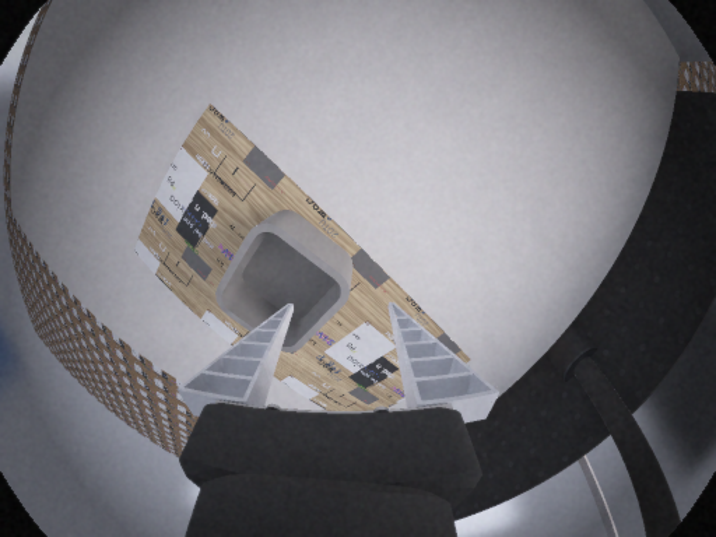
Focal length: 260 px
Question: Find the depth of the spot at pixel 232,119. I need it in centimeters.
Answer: 20.9 cm

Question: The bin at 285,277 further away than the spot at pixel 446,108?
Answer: yes

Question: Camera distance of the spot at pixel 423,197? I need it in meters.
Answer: 0.240 m

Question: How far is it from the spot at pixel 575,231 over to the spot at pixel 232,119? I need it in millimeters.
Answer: 421 mm

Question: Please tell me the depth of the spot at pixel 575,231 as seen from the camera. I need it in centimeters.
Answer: 24.1 cm

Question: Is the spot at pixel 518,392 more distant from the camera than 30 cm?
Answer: yes

